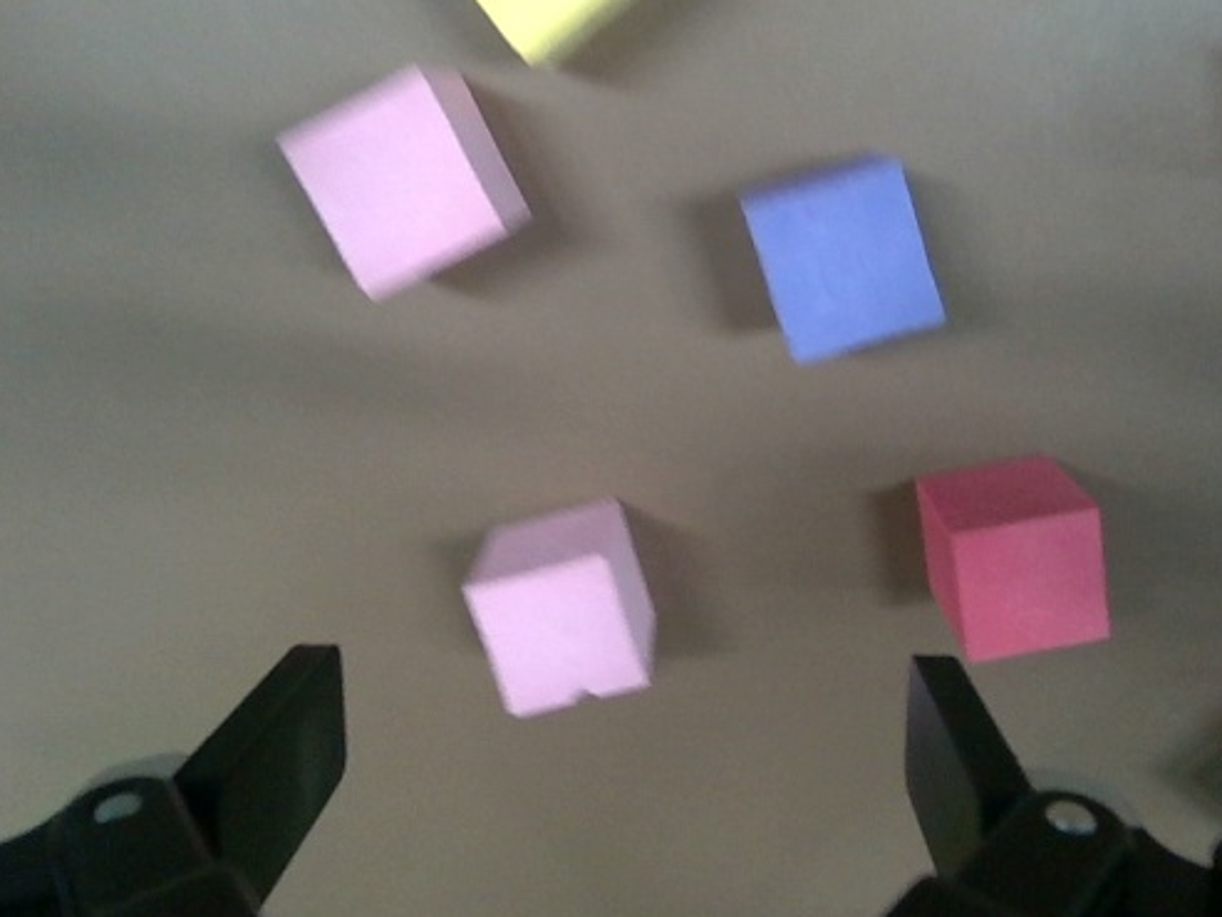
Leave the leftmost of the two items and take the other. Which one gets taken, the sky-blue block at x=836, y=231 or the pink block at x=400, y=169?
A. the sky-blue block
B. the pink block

A

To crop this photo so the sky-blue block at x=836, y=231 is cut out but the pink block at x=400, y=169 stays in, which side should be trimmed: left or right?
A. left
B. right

B

